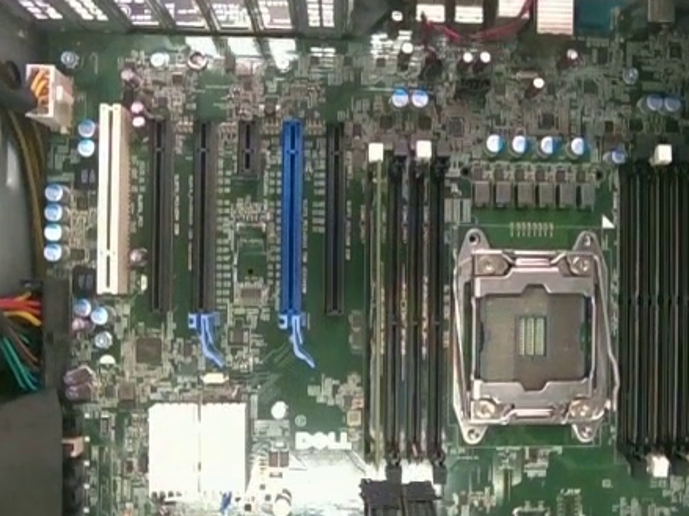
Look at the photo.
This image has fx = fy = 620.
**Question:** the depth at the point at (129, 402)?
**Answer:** 11.6 inches.

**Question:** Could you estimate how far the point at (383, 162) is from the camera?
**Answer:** 11.6 inches.

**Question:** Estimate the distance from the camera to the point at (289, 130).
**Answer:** 11.5 inches.

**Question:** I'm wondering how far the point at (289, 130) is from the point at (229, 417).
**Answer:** 5.4 inches.

